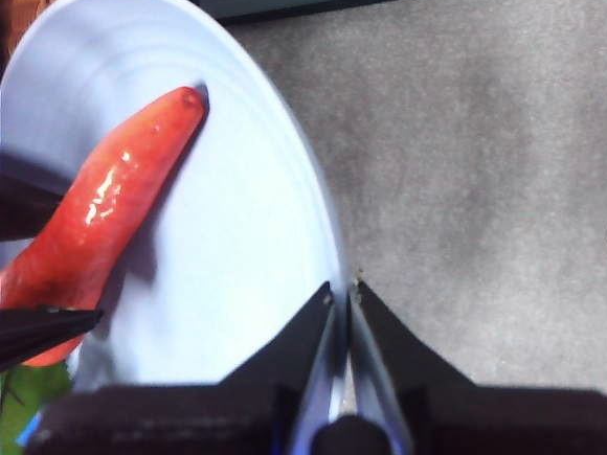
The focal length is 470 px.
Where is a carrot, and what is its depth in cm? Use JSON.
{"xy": [116, 194], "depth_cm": 18.0}
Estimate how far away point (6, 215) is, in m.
0.193
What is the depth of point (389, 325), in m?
0.102
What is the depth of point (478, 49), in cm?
23.4
